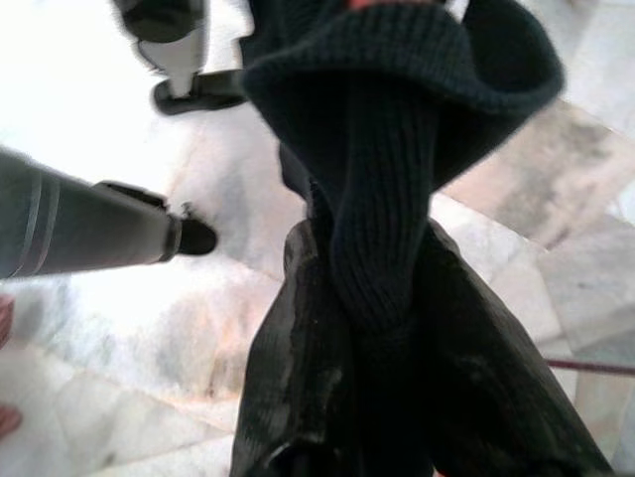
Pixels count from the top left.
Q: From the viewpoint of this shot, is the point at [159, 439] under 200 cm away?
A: yes
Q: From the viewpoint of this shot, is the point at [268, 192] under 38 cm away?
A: no
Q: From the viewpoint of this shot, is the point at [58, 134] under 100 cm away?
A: yes
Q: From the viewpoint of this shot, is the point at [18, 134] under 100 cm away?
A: yes
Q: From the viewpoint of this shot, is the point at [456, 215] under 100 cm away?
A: yes
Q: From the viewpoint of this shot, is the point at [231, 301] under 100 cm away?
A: yes
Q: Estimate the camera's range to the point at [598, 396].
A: approx. 84.9 cm
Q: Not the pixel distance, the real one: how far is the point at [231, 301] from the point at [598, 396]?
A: approx. 80.2 cm
